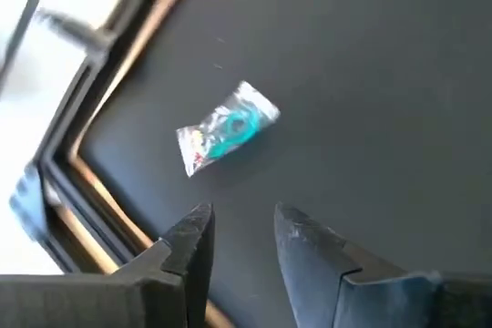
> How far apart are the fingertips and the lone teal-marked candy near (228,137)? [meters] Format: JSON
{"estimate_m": 0.105}
